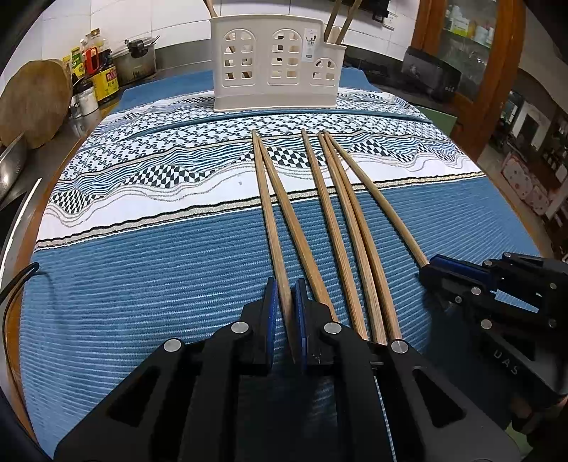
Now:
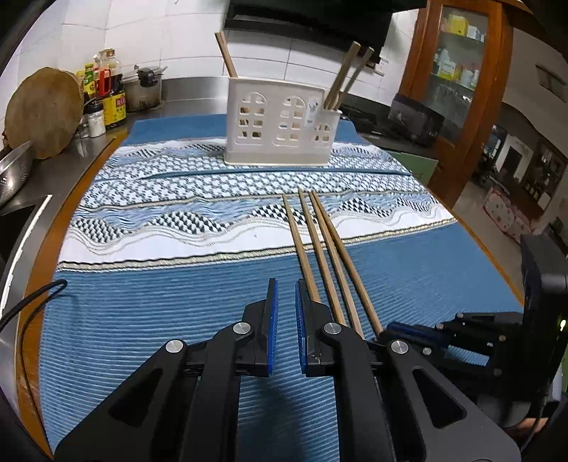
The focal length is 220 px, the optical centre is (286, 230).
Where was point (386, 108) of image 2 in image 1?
[398, 63]
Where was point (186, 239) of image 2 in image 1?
[157, 195]
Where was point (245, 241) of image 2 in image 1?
[226, 190]
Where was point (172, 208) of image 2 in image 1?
[148, 163]
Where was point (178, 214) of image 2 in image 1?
[154, 169]
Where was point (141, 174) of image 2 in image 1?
[122, 136]
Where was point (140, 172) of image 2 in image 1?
[120, 134]
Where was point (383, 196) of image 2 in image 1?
[403, 140]
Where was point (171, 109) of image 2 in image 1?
[167, 75]
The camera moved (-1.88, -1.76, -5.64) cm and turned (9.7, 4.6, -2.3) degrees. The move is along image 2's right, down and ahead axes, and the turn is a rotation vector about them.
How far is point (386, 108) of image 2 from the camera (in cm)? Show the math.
Same point in image 1: (398, 63)
Lens distortion: too large to triangulate
Depth ~ 124.7 cm
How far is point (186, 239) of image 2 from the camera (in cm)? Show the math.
Same point in image 1: (157, 195)
Lens distortion: too large to triangulate
Depth ~ 21.7 cm
